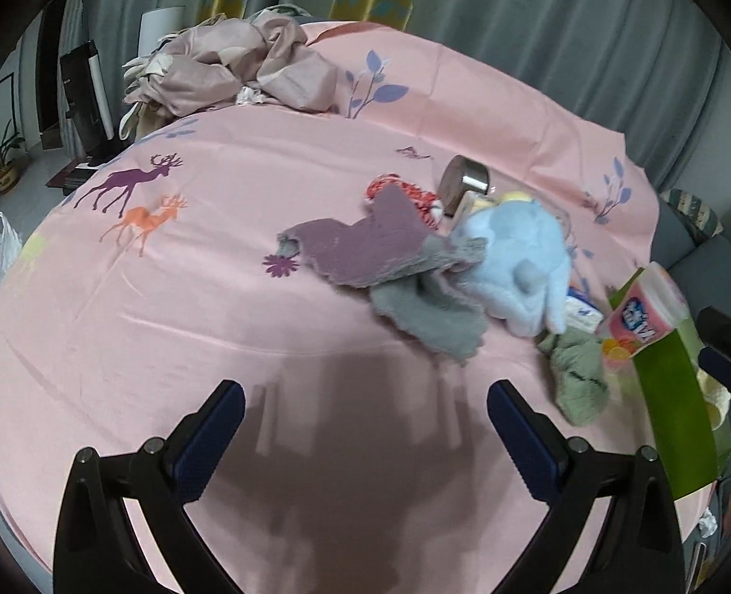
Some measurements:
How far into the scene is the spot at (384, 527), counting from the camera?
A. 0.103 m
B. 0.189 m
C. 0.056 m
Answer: A. 0.103 m
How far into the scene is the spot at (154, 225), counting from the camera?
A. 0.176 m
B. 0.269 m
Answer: A. 0.176 m
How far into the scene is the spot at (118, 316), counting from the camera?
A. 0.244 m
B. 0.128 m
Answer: B. 0.128 m
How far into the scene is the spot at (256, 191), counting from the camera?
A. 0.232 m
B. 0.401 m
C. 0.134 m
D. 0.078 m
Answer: A. 0.232 m
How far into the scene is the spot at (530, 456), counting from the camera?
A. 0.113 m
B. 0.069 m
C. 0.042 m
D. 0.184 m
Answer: B. 0.069 m
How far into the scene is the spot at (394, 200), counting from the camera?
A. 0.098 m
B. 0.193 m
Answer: B. 0.193 m
